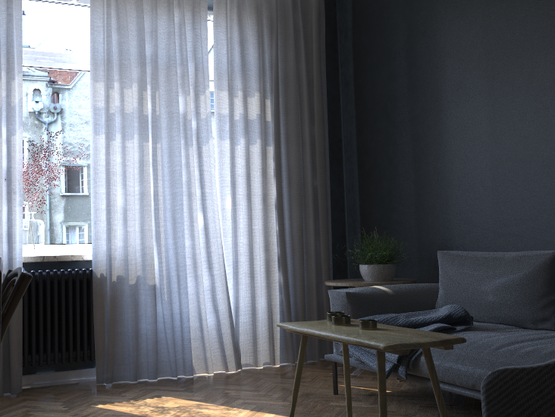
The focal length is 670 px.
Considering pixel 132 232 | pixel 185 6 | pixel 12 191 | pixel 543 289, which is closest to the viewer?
pixel 543 289

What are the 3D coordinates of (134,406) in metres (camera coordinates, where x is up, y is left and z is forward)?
(-1.08, 0.78, 3.66)

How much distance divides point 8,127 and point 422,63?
2741 mm

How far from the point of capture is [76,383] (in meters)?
4.34

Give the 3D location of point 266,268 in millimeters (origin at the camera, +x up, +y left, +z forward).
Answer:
(-433, 81, 4875)

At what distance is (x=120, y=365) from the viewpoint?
4352 mm

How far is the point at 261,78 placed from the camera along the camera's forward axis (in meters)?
4.94

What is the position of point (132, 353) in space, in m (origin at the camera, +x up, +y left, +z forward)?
(-0.94, 0.94, 4.34)

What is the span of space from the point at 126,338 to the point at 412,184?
2.19 m

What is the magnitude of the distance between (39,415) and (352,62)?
3.44 metres

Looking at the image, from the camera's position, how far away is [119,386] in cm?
422

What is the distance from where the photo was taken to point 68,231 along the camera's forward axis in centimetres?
462

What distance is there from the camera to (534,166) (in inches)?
149

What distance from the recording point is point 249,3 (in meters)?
4.96

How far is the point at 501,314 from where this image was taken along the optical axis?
11.4 feet

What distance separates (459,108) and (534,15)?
2.38 ft

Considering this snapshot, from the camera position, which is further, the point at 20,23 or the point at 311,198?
the point at 311,198

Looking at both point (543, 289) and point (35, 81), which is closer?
point (543, 289)

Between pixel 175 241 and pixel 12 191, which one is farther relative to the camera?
pixel 175 241

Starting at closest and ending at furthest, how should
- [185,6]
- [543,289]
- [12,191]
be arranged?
[543,289]
[12,191]
[185,6]

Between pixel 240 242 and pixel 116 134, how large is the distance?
115cm

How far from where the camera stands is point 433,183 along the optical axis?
4.51 metres

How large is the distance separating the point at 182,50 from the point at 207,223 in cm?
122
